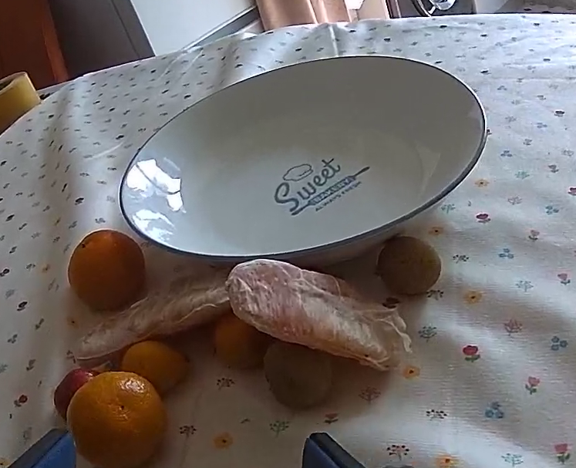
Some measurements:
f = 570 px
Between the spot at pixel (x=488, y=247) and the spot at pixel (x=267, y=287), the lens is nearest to the spot at pixel (x=267, y=287).
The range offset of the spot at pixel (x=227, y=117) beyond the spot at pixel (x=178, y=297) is one hundred thirty-eight millimetres.
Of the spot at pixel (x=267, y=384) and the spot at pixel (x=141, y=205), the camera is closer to the spot at pixel (x=267, y=384).
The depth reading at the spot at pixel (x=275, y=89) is three hundred ninety-eight millimetres.
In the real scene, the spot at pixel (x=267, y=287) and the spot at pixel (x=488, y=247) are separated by one hundred twenty-one millimetres, point to point.
